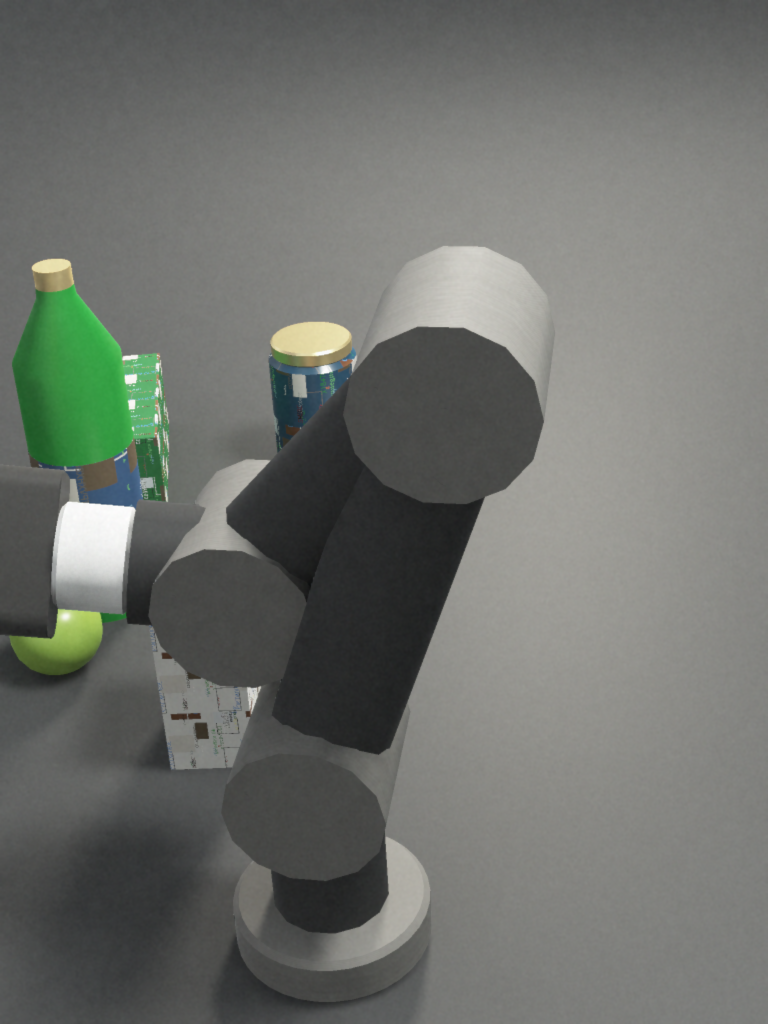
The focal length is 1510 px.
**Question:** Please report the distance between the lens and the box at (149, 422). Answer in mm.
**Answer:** The box at (149, 422) sits about 1450 mm away.

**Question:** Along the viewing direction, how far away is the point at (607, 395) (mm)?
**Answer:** 1644 mm, roughly.

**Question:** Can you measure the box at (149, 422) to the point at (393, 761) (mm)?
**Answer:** About 641 mm, straight-line.

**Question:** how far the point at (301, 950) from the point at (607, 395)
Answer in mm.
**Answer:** Around 869 mm.

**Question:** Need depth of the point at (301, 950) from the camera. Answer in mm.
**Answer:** Somewhere near 928 mm.

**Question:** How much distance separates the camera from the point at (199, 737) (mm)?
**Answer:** Around 1120 mm.

